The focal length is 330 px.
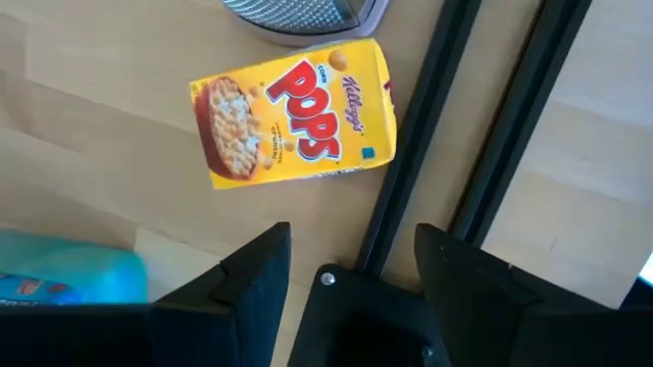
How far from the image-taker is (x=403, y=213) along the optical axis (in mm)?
230

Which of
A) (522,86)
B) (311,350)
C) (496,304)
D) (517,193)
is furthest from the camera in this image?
(311,350)

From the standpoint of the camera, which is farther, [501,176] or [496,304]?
[501,176]

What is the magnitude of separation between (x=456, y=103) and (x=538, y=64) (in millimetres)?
49

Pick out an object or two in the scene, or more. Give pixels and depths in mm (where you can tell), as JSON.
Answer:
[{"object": "grater", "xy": [301, 12]}, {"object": "frame rail", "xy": [414, 174], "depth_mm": 222}]

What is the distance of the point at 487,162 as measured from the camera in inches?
8.29

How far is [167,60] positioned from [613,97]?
0.30 meters

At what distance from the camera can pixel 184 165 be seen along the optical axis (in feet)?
0.89

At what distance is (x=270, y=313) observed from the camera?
0.08 meters

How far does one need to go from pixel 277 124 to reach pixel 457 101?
120 mm

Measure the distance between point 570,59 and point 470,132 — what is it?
0.07 meters

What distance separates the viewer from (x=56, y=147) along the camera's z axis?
29.1 centimetres

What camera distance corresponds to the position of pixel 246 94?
0.20 m

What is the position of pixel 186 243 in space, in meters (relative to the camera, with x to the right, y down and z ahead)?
(-0.119, 0.053, 0.285)

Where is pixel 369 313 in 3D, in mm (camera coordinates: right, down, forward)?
(32, 94, 236)

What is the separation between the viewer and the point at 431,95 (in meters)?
0.21

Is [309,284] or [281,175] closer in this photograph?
[281,175]

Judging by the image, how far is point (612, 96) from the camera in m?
0.20
